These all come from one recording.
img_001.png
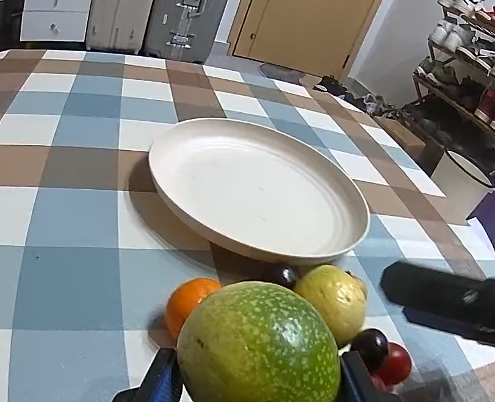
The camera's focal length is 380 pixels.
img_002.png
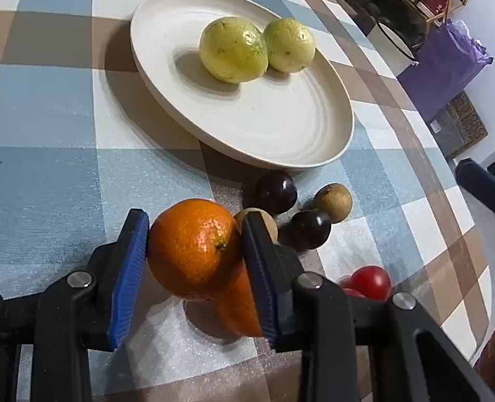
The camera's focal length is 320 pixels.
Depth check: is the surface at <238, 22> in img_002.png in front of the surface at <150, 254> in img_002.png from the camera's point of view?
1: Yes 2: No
2
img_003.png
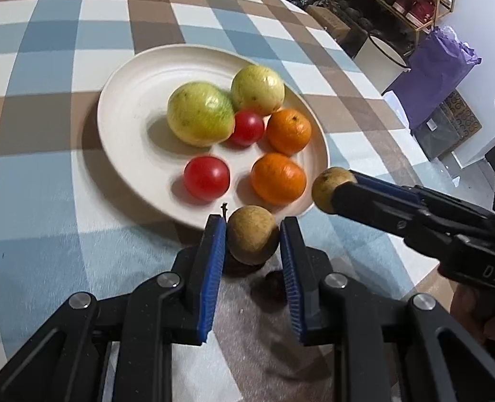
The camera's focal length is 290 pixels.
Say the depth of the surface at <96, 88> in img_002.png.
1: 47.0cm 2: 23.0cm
2
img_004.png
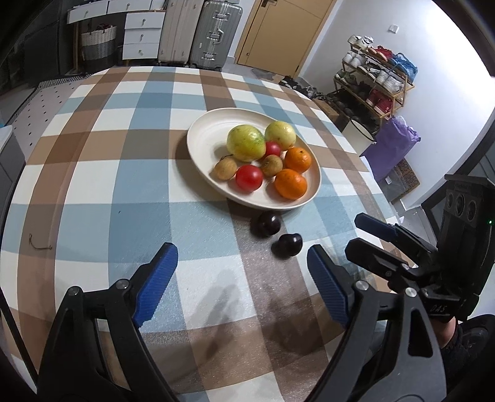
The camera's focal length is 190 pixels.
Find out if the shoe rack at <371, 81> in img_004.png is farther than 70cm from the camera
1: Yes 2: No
1
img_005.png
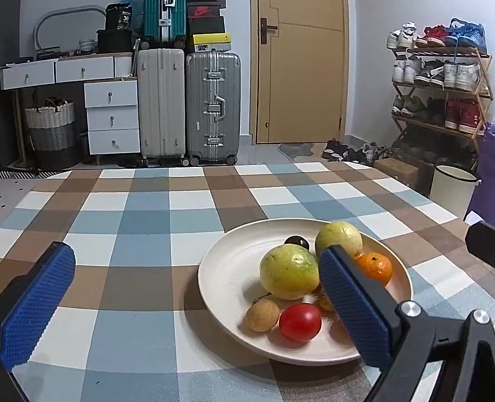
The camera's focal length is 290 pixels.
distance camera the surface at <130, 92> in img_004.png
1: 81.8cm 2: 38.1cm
2
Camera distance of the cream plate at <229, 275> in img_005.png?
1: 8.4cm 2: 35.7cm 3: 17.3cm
2
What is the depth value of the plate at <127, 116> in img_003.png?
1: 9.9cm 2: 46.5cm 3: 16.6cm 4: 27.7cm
4
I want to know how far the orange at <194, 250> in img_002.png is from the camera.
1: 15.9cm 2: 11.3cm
2
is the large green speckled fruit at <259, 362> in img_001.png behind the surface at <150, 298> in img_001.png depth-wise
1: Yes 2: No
2
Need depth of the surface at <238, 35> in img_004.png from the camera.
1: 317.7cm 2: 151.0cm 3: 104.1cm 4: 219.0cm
4
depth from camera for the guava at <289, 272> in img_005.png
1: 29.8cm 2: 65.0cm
1
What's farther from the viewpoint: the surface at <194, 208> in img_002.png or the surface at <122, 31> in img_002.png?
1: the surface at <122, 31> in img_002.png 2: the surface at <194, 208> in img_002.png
1
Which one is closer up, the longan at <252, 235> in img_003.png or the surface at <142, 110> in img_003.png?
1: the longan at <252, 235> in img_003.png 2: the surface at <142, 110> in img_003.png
1
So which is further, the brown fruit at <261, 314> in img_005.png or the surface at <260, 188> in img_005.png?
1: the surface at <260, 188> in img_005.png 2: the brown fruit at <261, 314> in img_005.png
1
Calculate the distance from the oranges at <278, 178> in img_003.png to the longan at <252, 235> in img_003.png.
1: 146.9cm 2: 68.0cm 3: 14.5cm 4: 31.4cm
3
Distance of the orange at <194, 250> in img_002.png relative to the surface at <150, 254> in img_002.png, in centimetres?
1.8cm
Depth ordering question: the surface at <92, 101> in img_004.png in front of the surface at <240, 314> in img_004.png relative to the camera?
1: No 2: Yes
1
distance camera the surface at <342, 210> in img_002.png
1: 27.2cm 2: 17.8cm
1
